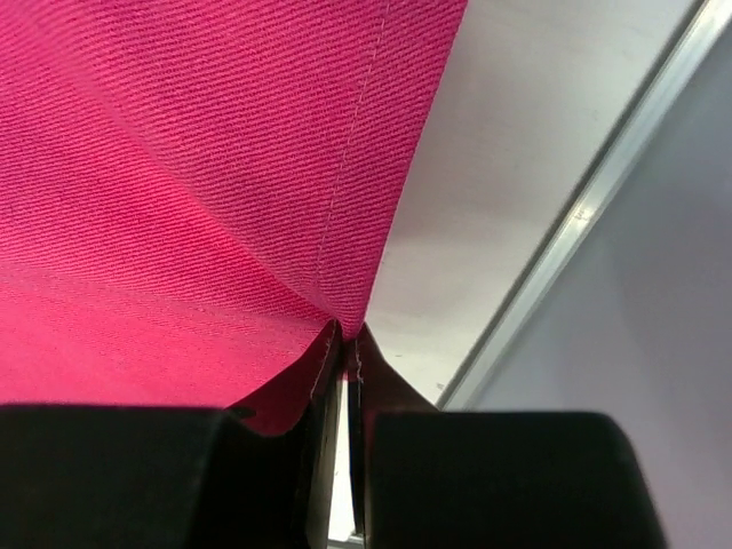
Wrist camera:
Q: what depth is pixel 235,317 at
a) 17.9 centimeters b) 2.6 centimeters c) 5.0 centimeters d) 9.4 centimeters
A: a
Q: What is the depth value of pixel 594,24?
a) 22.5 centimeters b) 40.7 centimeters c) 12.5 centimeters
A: c
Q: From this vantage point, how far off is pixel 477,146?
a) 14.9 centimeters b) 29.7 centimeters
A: a
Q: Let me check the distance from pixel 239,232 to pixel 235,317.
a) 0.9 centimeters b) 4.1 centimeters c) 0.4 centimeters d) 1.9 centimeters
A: b
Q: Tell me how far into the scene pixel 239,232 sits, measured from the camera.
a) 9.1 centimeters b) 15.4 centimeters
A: b
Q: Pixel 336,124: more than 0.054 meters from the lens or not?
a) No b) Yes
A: b
